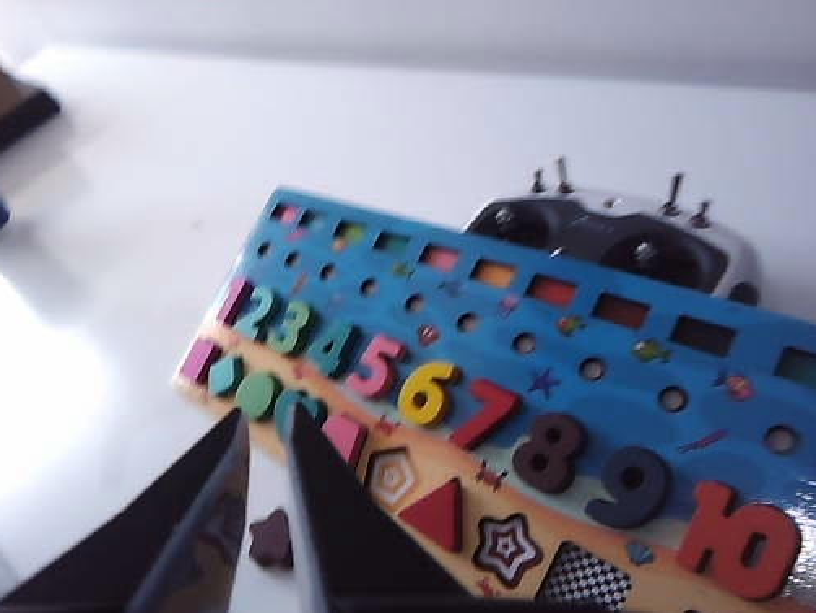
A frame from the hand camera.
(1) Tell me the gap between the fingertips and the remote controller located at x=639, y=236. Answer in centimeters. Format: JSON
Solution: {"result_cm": 33.2}
